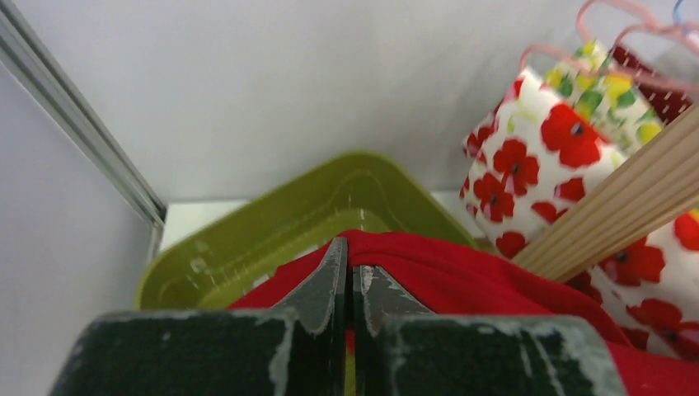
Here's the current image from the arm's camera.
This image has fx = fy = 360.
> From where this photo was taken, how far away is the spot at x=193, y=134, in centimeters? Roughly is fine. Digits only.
51
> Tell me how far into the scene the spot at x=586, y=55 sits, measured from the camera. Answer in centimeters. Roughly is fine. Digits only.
36
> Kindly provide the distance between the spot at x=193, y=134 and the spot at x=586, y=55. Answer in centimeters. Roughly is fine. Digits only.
49
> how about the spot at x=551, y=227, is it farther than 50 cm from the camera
no
